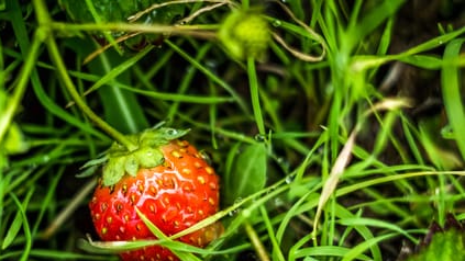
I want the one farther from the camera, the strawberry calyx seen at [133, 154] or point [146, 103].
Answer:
point [146, 103]
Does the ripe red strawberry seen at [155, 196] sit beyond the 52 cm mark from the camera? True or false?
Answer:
false
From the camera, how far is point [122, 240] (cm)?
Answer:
22.3 cm or so.
